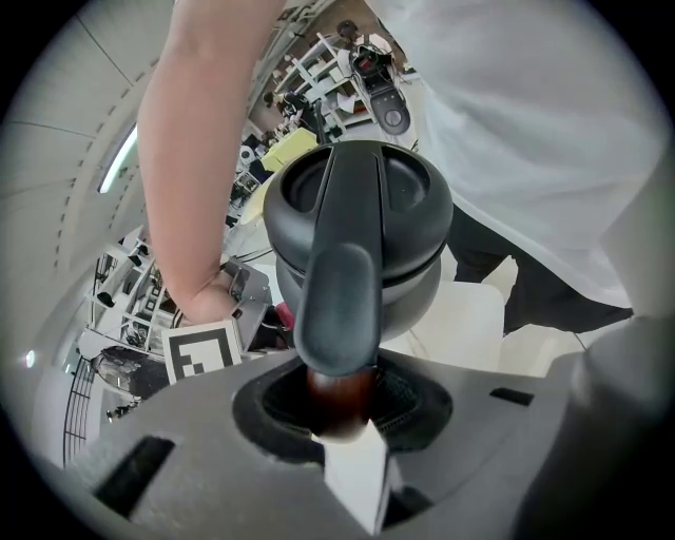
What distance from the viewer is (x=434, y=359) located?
181 millimetres

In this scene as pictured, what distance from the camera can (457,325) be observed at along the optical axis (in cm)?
18.2

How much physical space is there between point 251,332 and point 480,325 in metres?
0.275

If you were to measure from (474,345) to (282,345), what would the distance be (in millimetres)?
240

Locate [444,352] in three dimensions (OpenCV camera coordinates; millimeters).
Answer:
(145, 114, 177)

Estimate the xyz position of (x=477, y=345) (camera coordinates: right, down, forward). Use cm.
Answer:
(18.4, 10.1, 15.7)

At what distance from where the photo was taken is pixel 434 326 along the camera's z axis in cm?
20.0

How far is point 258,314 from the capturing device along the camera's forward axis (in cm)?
14.6

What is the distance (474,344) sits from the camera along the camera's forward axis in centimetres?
16.0

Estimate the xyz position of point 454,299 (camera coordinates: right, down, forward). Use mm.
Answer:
(169, 44, 199)

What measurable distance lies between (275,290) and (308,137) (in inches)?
96.84

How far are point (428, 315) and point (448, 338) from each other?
0.042 meters

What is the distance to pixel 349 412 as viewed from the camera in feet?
0.224

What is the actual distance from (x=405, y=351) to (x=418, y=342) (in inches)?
0.90

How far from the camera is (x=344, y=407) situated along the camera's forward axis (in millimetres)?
68

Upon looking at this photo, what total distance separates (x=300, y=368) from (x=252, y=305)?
103 millimetres

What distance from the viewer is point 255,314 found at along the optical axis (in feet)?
0.474

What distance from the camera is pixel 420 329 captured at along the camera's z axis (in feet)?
0.683
